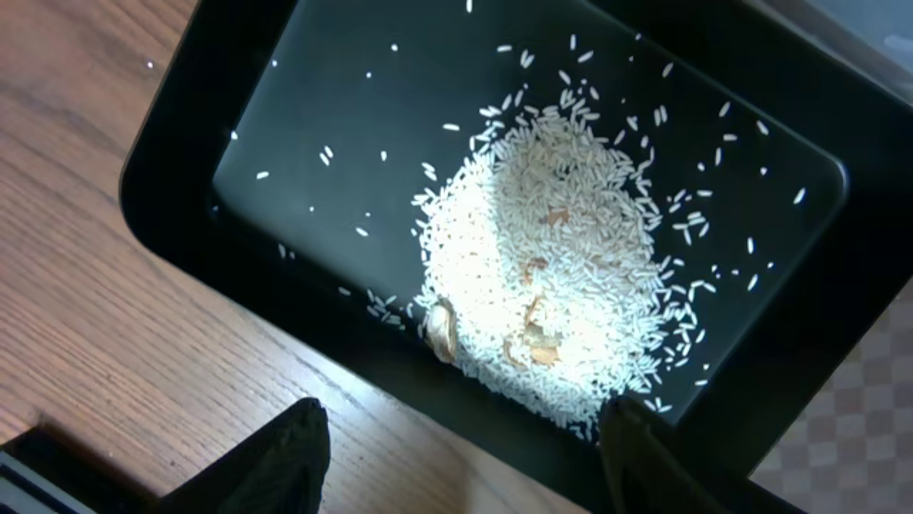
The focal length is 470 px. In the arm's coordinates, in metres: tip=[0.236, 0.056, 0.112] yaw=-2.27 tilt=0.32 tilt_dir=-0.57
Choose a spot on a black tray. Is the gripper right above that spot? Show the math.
Black tray: at (213, 129)
Going straight down, the gripper lands at: (469, 296)
Error right in the picture ~ -0.114 m
Error up in the picture ~ 0.074 m
Picture right, in the arm's axes = (cos(yaw), sin(yaw)) = (cos(-2.27), sin(-2.27)) = (-0.644, -0.765)
Picture up, in the arm's axes = (-sin(yaw), cos(yaw)) = (0.765, -0.644)
Move = error right * picture right + error up * picture up = -0.114 * (-0.644, -0.765) + 0.074 * (0.765, -0.644) = (0.130, 0.040) m
Target = tip + move = (0.236, 0.056) + (0.130, 0.040) = (0.366, 0.096) m
Length of the move = sqrt(0.130**2 + 0.040**2) = 0.136 m
Lined up (within 0.02 m)? 0.136 >= 0.02, so no
